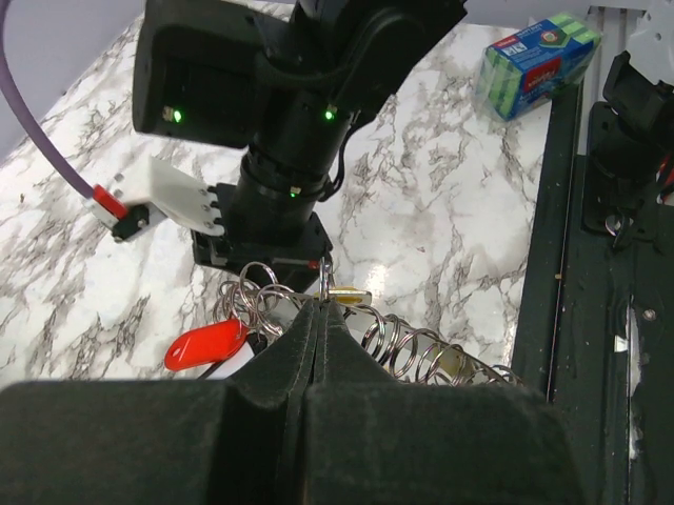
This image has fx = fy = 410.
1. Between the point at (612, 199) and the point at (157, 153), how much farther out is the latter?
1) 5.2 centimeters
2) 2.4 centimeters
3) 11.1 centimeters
3
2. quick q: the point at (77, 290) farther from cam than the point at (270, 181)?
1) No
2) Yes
2
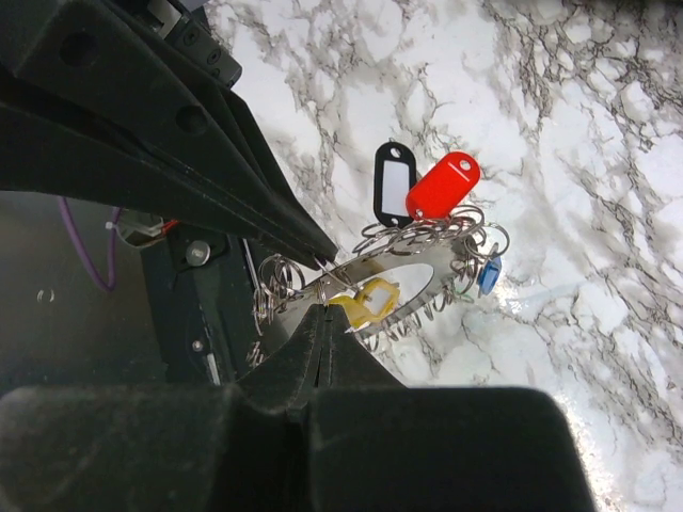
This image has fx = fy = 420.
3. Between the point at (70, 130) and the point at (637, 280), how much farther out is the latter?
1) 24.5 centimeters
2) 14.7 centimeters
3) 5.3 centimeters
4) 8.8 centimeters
1
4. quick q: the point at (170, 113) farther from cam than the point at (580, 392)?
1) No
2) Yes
1
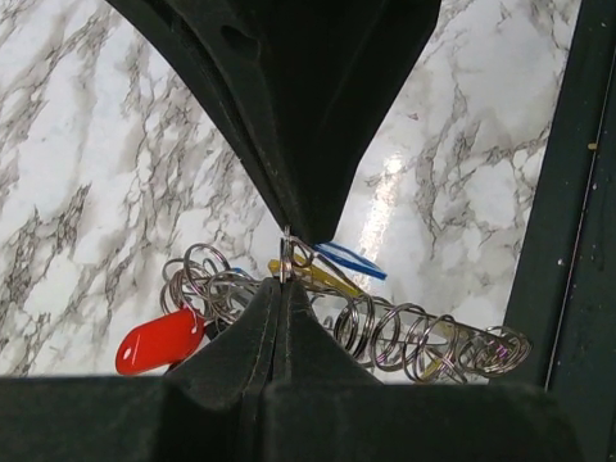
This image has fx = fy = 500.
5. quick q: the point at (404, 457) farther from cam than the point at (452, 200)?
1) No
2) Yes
1
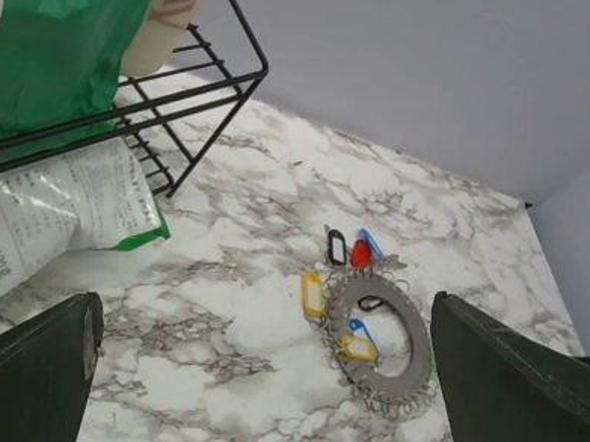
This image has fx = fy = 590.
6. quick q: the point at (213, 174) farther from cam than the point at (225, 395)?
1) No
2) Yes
2
